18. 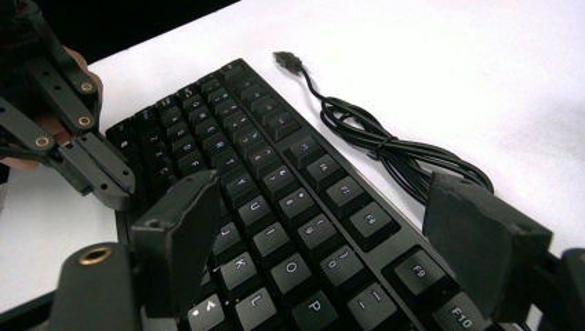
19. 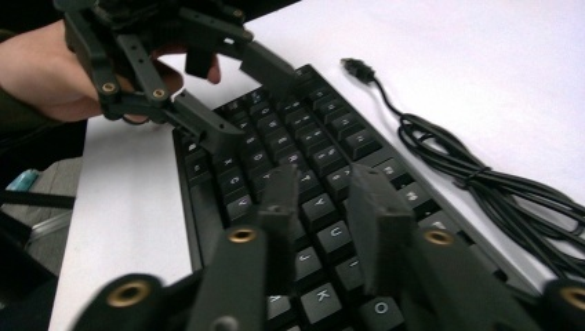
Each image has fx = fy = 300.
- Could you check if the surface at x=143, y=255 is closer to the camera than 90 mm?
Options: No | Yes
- No
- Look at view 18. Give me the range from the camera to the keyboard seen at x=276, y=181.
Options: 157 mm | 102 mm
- 157 mm
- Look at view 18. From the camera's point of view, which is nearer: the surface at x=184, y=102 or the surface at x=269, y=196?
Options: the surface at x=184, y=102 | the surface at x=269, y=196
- the surface at x=269, y=196
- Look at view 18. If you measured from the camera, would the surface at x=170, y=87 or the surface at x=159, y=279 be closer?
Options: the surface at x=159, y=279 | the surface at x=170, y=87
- the surface at x=159, y=279
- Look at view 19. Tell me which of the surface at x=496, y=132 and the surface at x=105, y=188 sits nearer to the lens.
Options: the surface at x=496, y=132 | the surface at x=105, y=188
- the surface at x=496, y=132
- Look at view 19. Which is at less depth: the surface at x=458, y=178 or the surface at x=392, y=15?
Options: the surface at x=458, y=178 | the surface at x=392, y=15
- the surface at x=458, y=178
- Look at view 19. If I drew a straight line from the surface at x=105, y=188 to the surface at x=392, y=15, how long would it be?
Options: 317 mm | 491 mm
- 317 mm
